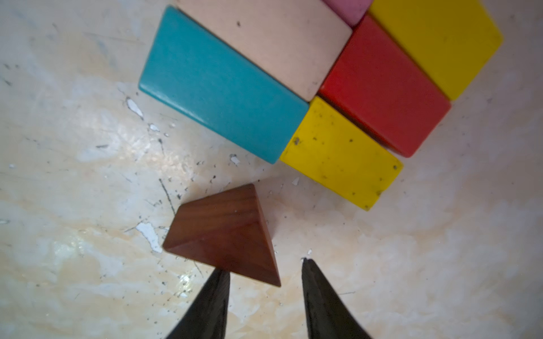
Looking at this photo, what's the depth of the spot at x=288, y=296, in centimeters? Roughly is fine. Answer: roughly 14cm
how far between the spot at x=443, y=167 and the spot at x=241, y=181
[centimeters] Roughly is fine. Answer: roughly 13cm
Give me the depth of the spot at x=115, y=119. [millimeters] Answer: roughly 86mm
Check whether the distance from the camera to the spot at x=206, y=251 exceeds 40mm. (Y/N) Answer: Y
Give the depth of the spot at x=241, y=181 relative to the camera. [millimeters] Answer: roughly 106mm
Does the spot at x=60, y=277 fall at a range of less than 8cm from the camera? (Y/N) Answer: N
